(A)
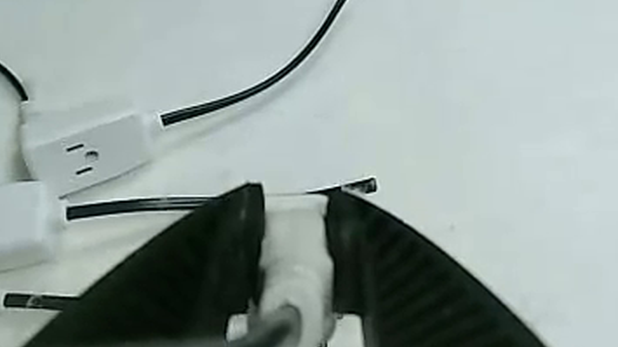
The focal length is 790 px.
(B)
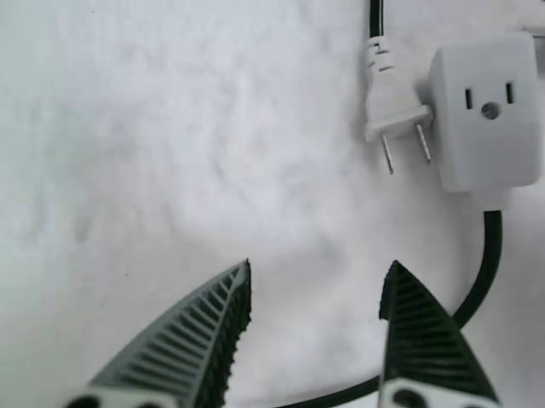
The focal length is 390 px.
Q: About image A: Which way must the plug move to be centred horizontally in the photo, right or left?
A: right
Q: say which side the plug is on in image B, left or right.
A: right
